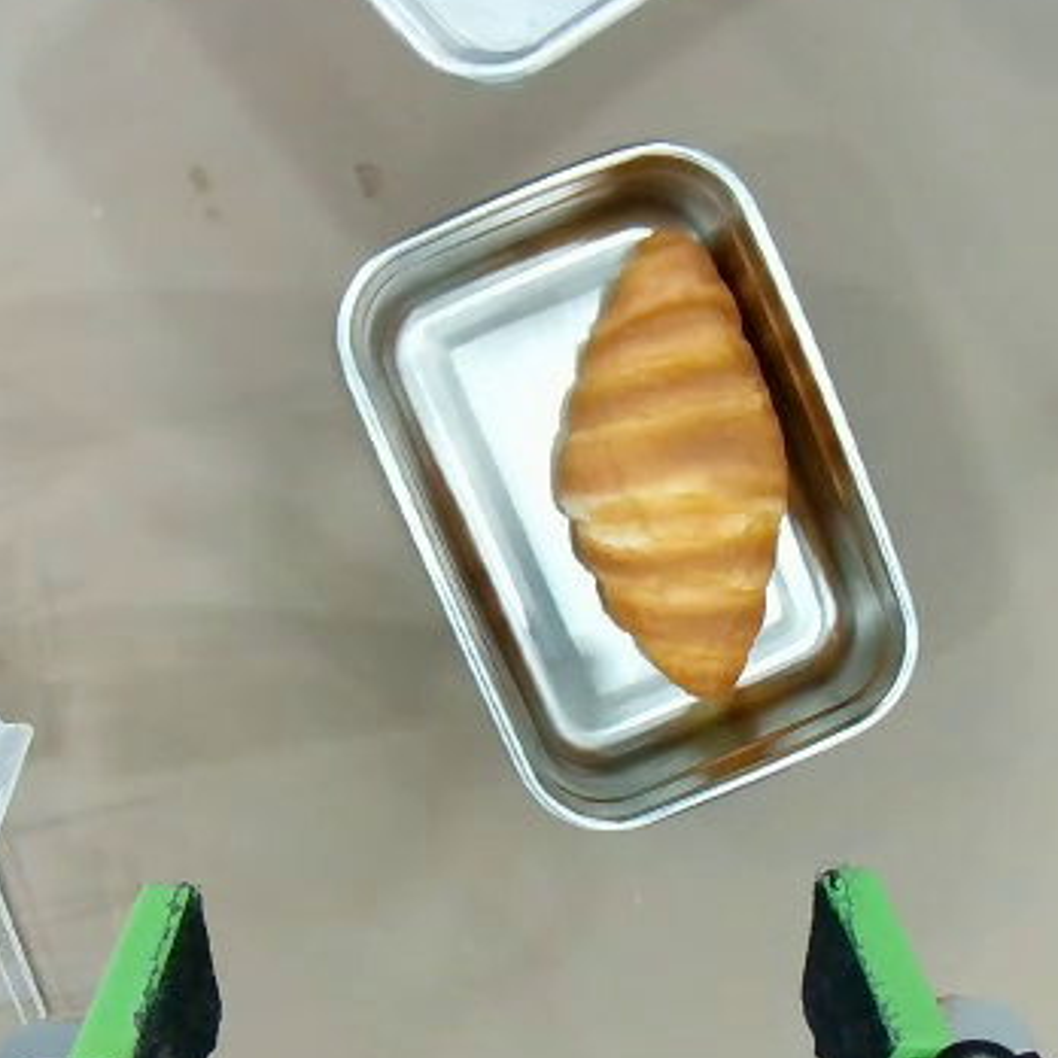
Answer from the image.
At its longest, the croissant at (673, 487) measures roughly 11.9 centimetres.
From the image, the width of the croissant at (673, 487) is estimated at 6.9 centimetres.
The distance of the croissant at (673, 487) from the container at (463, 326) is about 9.2 centimetres.
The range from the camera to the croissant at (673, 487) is 31.8 centimetres.
